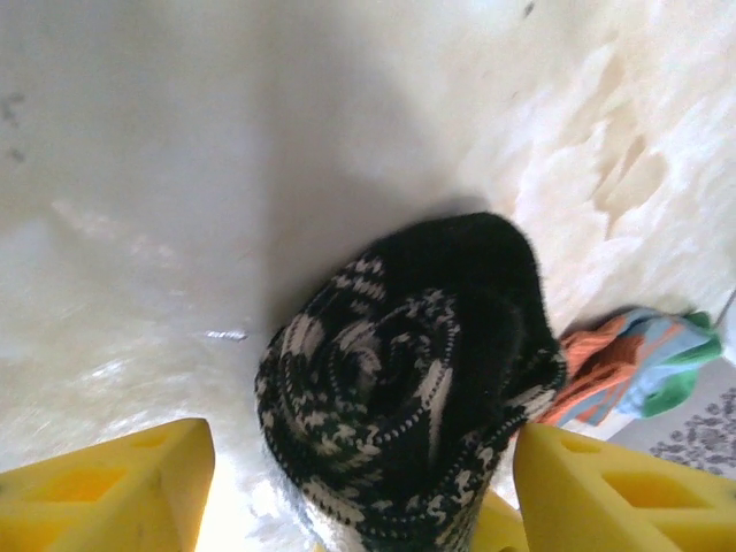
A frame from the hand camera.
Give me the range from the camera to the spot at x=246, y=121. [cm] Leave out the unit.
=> 6.7
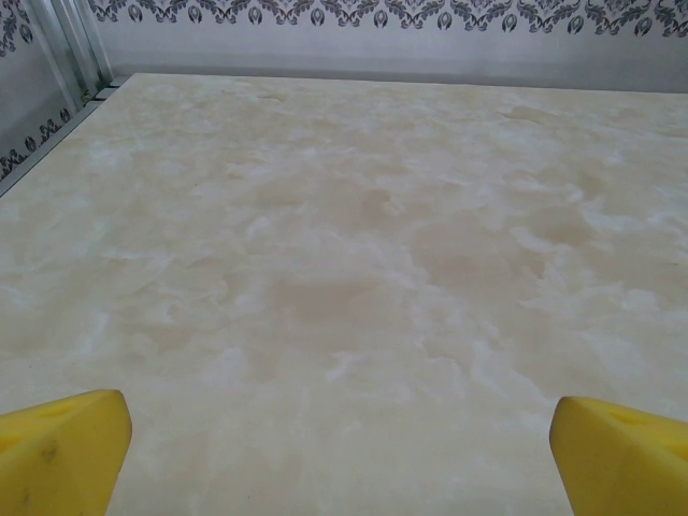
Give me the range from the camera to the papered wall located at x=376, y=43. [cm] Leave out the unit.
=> 40.7
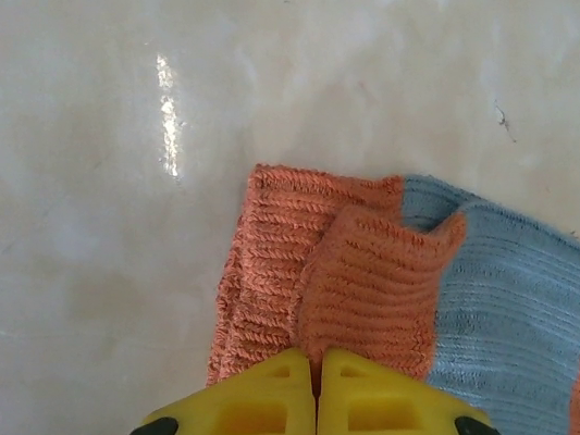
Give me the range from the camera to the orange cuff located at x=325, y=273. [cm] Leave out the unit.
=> 9.2
